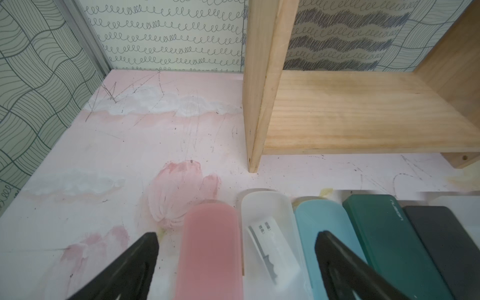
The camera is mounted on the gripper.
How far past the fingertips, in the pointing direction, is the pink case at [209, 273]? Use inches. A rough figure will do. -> 2 inches in the pointing direction.
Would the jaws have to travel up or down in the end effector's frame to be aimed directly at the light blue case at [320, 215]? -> Move down.
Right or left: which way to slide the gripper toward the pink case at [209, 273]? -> Pretty sure it's left.
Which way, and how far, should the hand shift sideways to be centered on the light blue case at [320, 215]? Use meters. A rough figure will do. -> Roughly 0.12 meters right.
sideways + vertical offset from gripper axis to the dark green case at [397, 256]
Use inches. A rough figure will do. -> You'd move 8 inches right and 5 inches down.
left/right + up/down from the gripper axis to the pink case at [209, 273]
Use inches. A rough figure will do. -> Go 1 inch left and 5 inches down.
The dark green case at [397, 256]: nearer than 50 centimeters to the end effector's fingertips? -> yep
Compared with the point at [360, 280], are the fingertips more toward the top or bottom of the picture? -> The fingertips are nearer the top of the picture than the point at [360, 280].
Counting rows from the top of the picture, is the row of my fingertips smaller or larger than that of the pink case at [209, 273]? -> The row number is smaller for the fingertips.
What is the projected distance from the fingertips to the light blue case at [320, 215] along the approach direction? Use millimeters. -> 109 millimeters or so.
